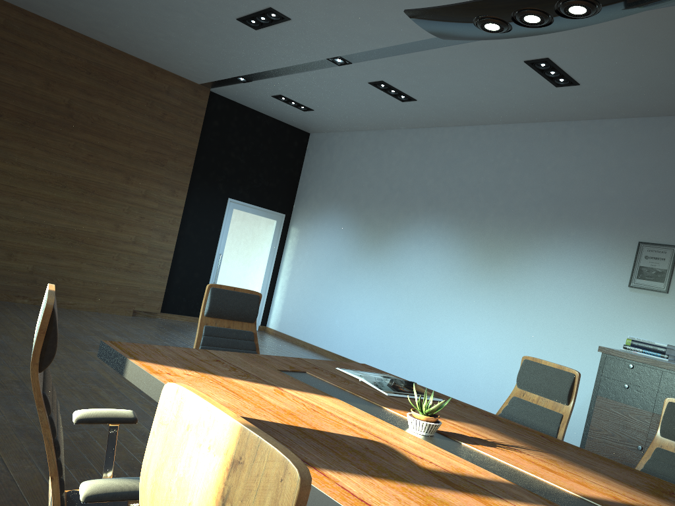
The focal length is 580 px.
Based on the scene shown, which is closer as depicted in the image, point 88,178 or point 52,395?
point 52,395

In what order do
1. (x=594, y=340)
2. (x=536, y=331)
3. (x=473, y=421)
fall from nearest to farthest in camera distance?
(x=473, y=421) → (x=594, y=340) → (x=536, y=331)

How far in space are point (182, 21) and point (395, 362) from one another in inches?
201

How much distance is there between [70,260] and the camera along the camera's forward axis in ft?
26.9

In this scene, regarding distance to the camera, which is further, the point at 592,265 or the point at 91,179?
the point at 91,179

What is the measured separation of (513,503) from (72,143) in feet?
25.9

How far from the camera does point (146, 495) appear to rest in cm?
98

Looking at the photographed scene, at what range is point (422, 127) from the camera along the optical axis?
8.59 m

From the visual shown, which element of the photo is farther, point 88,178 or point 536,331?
point 88,178

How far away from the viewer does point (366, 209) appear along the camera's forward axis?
9226 mm

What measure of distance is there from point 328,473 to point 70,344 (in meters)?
5.22

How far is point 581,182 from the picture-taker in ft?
21.9

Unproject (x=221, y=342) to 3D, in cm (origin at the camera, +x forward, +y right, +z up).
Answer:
(360, -72, -39)

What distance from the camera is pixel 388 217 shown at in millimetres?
8845

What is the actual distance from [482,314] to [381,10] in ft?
12.6

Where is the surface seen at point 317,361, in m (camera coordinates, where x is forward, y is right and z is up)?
(3.59, -0.12, -0.50)

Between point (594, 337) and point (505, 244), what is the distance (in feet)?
5.25

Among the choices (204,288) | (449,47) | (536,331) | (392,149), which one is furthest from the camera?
(204,288)

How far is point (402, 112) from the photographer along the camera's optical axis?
8104 mm

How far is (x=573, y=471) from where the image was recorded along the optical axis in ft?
7.60

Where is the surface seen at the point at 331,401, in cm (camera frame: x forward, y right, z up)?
(257, -3, -54)

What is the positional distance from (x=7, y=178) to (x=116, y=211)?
1453 millimetres

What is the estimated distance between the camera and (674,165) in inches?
235
